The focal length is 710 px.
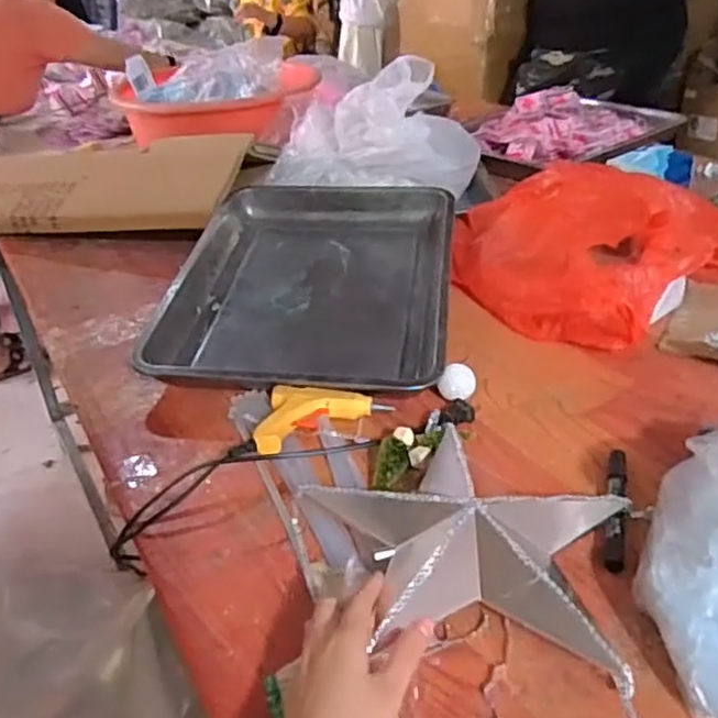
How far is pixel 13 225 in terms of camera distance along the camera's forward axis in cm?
112.3

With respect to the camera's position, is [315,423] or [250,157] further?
[250,157]

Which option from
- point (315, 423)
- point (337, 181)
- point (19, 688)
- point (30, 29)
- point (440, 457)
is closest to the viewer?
point (19, 688)

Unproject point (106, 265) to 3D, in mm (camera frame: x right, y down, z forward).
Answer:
(-388, -143, 1067)

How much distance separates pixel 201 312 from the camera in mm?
877

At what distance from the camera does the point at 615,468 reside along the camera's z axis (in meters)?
0.637

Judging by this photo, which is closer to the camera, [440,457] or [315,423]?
[440,457]

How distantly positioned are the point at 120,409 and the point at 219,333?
0.535ft

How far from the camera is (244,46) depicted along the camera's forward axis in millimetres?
1284

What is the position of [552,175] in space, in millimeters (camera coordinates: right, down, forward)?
(275, -262, 1011)

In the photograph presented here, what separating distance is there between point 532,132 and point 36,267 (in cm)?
90.4

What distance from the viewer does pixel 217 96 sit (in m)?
1.324

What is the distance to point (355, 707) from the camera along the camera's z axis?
1.260 feet

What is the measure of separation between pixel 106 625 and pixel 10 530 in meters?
1.148

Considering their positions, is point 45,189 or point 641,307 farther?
point 45,189

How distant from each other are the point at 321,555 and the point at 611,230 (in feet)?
1.986

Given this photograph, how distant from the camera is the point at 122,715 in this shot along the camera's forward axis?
53.3 centimetres

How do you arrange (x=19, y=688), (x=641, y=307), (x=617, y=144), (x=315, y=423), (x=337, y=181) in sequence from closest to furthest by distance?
(x=19, y=688), (x=315, y=423), (x=641, y=307), (x=337, y=181), (x=617, y=144)

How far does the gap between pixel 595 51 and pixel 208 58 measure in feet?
3.860

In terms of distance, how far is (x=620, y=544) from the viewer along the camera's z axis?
1.837 feet

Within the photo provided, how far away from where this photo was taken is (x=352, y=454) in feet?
2.183

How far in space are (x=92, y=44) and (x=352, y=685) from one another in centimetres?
203.9

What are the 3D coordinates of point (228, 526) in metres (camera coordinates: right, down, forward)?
(-0.112, 0.142, 0.605)
